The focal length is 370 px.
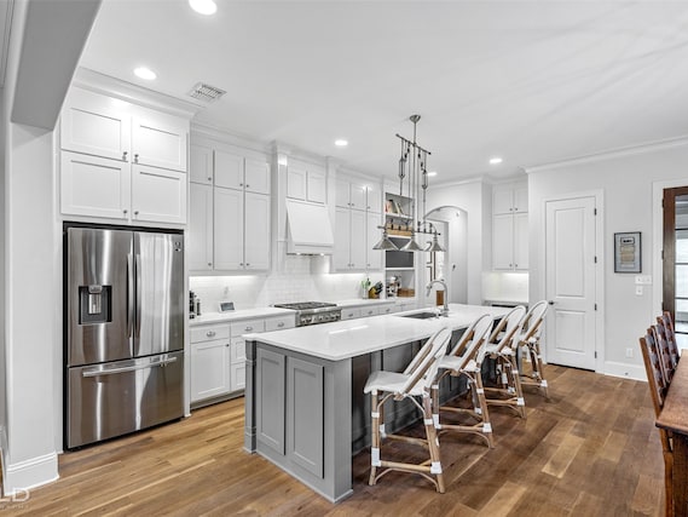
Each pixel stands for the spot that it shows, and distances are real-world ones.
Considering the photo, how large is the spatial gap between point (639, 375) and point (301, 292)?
440cm

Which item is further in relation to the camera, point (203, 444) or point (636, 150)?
point (636, 150)

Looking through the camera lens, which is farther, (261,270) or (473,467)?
(261,270)

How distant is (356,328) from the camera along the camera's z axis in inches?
121

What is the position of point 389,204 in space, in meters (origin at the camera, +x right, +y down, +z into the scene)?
(0.81, -0.97, 6.67)

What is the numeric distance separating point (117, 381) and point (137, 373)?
15 cm

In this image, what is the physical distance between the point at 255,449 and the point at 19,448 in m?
1.48

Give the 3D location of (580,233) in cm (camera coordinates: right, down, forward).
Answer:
(321, -34, 517)

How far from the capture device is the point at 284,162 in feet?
15.4

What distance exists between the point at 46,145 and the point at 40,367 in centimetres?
144

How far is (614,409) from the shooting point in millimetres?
3738

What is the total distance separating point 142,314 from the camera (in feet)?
10.2

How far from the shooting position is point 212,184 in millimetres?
4034

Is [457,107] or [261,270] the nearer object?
[457,107]

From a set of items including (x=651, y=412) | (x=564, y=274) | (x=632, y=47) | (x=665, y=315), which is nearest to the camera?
(x=632, y=47)

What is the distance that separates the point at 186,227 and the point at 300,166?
6.44ft

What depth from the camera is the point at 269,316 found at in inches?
163

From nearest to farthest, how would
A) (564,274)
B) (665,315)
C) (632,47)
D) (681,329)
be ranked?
(632,47), (665,315), (681,329), (564,274)

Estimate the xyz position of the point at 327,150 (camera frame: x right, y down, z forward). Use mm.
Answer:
(-230, -1416, 4918)

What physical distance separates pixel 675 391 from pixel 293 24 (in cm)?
300

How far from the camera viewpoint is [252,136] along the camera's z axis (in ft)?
14.2

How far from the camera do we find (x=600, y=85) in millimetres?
3107

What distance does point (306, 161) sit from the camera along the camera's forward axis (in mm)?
5034
